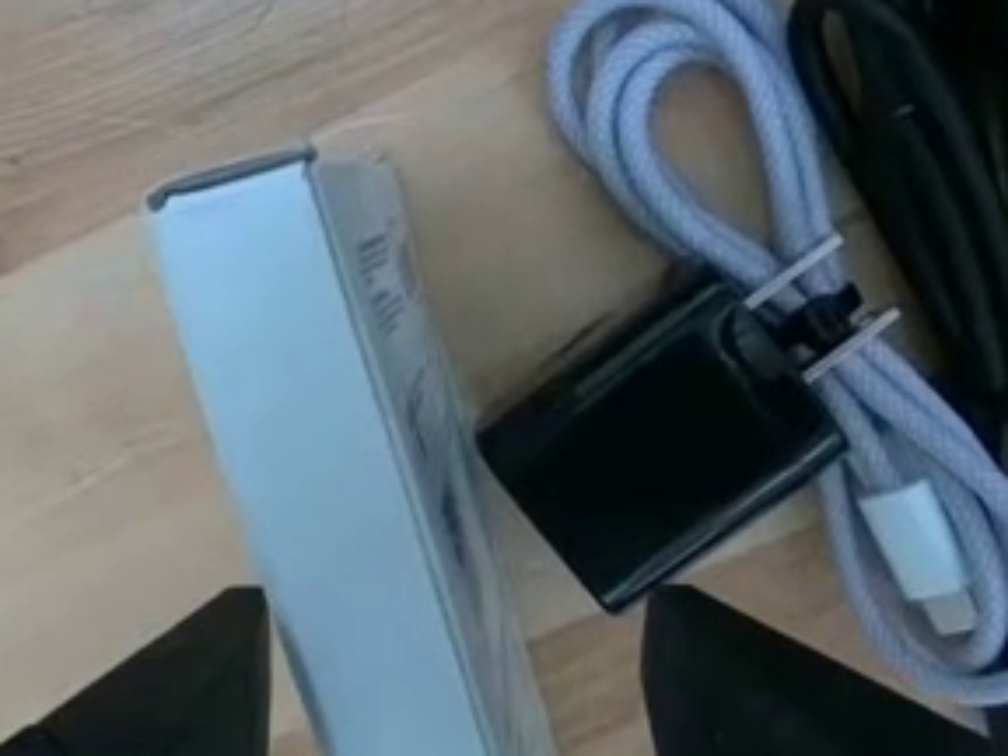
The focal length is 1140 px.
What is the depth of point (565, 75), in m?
0.159
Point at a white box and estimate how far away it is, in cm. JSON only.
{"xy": [376, 572], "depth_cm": 9.5}
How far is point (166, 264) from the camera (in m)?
0.090
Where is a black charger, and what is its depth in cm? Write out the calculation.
Pixel: (656, 449)
Edges: (627, 319), (764, 513)
Apparent span = sqrt((764 - 627)^2 + (513 - 319)^2) = 237 px
Physical span: about 3.1 cm
Depth = focal length * physical span / apparent span = 1140 * 3.1 / 237 = 14.9 cm
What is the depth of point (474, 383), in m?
0.177
